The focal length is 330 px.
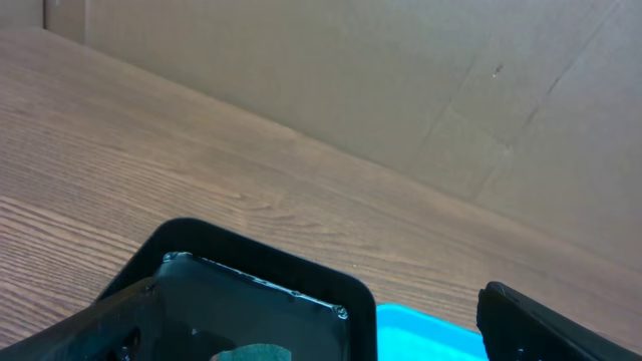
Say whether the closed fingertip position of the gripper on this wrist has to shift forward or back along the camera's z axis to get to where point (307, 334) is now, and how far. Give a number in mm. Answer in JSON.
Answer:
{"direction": "forward", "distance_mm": 174}

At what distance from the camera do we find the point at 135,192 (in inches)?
13.14

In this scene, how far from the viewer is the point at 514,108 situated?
0.566m

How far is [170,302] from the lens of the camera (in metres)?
0.249

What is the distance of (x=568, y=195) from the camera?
628 millimetres

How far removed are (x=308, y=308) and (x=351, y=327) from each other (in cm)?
4.1

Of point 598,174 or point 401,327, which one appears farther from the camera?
point 598,174

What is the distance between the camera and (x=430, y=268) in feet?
1.370

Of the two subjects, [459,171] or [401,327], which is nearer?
[401,327]

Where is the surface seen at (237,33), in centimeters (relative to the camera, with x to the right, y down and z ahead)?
(-14.8, -25.6, 56.1)

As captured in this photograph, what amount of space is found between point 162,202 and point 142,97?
250 mm

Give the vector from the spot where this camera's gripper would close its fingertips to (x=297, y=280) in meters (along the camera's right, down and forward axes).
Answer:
(-0.021, 0.054, 0.193)

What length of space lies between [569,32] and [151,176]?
0.638 metres

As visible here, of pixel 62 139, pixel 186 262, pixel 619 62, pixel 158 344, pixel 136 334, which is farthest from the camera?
pixel 619 62

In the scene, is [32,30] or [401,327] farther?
[32,30]

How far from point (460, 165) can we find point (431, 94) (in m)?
0.152

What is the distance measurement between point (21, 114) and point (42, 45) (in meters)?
0.239

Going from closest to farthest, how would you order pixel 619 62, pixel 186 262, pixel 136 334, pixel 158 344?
pixel 136 334
pixel 158 344
pixel 186 262
pixel 619 62

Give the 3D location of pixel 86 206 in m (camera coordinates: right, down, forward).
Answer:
(-0.217, 0.023, 0.296)

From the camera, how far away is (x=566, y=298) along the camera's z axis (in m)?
0.480

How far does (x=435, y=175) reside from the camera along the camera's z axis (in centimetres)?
63.7

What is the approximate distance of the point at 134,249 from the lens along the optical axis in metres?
0.280

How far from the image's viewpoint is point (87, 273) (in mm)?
247

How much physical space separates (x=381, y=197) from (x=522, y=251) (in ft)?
0.872

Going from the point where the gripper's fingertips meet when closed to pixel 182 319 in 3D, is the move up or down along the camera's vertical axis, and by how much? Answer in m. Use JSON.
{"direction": "down", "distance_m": 0.069}

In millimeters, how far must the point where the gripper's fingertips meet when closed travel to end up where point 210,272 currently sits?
217

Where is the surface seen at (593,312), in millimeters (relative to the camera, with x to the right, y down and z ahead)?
(401, 194, 477)
